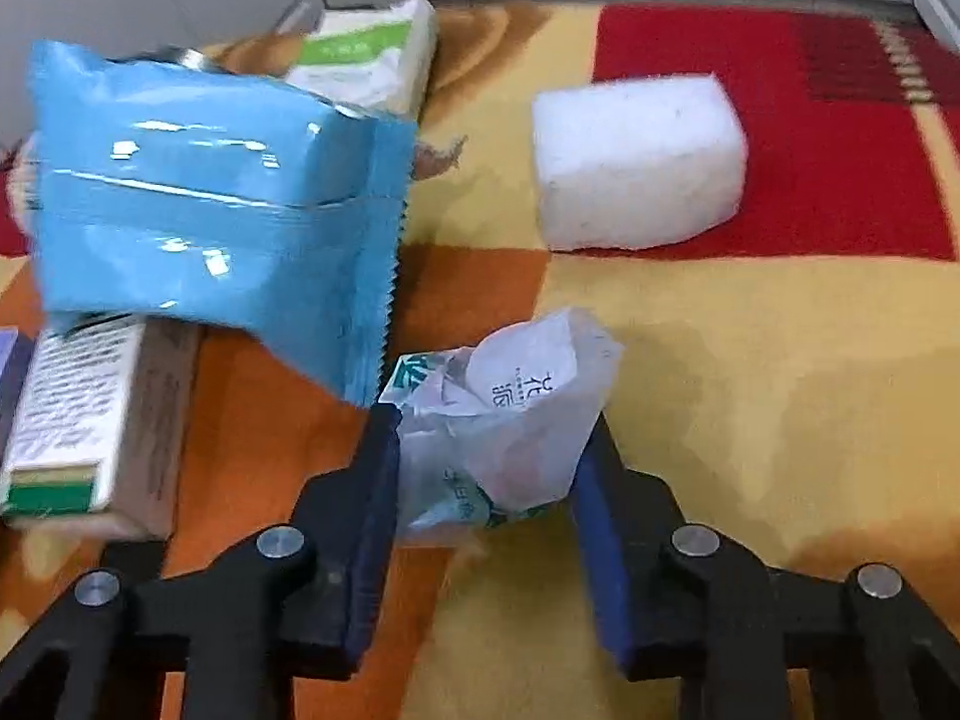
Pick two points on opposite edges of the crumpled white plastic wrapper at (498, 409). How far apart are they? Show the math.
Physical span: about 3.6 cm
Opposite edges: (479, 343), (530, 514)
Span in pixels = sqrt((530 - 479)^2 + (514 - 343)^2) = 178 px
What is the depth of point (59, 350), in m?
0.16
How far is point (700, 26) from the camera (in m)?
0.24
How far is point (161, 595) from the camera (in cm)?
6.9
